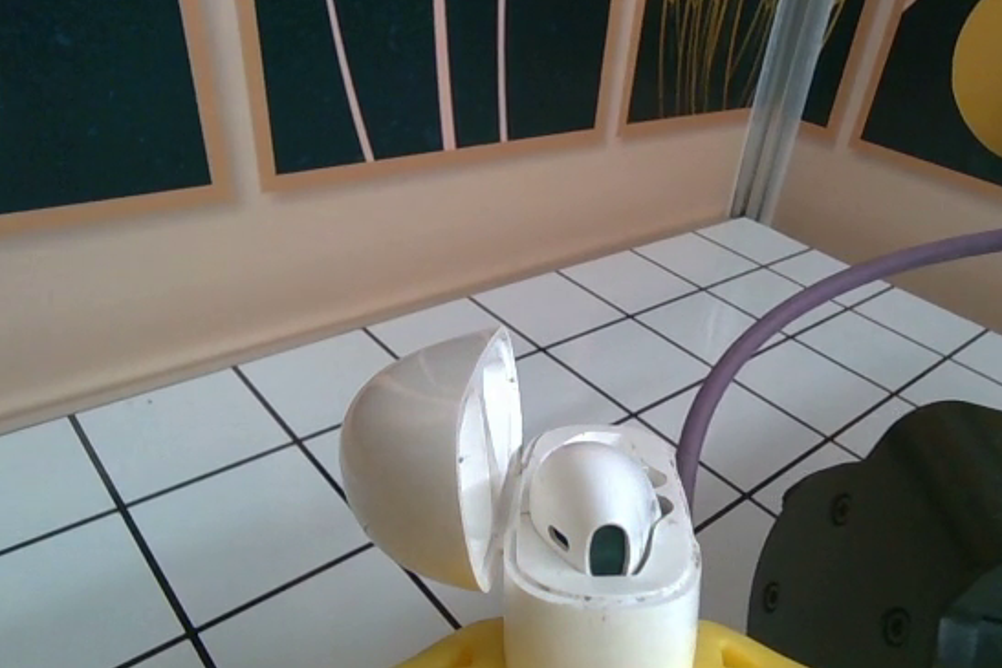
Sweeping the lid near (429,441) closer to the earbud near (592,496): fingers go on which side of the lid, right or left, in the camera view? left
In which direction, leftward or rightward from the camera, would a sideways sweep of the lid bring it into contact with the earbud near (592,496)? rightward
